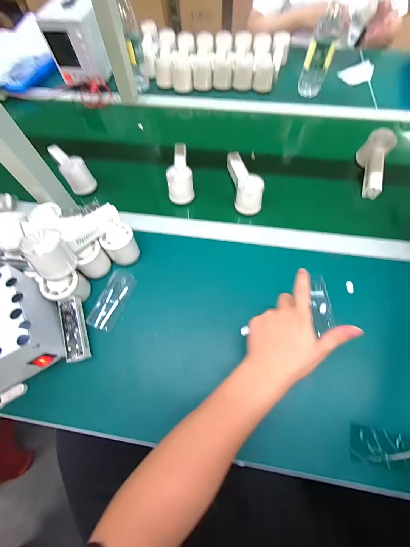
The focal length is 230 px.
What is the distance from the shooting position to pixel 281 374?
10.48 inches

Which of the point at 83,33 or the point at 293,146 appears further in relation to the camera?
the point at 293,146

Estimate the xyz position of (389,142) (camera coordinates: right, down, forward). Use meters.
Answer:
(0.403, -0.287, 0.499)

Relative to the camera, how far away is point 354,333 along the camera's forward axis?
27.1 cm

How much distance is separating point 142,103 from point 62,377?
2.469ft

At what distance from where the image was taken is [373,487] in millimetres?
292

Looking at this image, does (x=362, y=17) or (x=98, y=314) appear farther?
(x=362, y=17)

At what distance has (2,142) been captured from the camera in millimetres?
336

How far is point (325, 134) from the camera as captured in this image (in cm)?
77.6

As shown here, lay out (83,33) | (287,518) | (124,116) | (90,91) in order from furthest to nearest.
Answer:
(124,116) → (90,91) → (83,33) → (287,518)

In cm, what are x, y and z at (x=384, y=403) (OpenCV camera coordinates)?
(26.5, 19.2, 33.8)

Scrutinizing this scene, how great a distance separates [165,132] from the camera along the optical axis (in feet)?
2.88

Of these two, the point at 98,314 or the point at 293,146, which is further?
the point at 293,146

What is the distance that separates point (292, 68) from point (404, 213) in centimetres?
71.0

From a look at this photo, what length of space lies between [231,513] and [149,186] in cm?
86.2

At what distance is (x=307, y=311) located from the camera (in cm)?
29.1

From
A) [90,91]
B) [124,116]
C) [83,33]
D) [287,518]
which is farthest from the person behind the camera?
[124,116]

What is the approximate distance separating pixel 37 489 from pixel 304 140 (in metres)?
1.73

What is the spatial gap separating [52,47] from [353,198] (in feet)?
3.03

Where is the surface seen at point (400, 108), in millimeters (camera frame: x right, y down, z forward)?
(555, -469, 649)

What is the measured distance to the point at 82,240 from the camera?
1.209 ft

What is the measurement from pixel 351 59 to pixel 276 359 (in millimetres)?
1068

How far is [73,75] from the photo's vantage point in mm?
709
